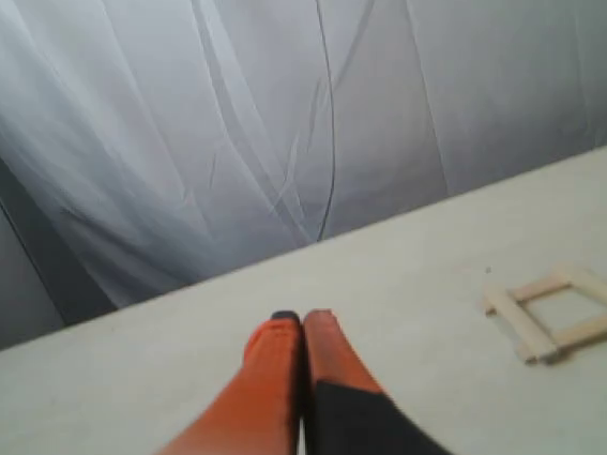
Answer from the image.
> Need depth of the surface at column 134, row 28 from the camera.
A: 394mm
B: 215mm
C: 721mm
C: 721mm
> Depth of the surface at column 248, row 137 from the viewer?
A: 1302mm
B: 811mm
B: 811mm
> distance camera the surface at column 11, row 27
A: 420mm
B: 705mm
B: 705mm
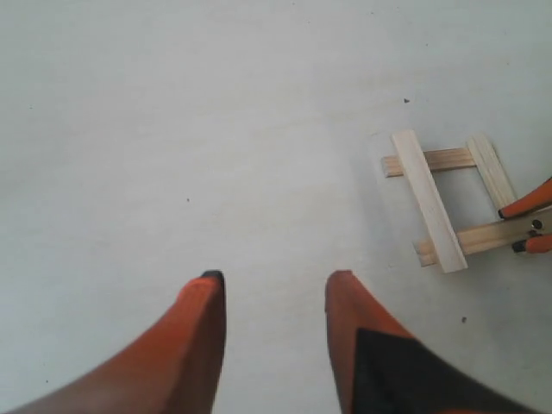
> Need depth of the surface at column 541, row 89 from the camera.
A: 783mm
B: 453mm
B: 453mm
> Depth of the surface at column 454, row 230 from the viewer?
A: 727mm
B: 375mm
B: 375mm
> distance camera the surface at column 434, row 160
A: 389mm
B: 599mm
A: 389mm
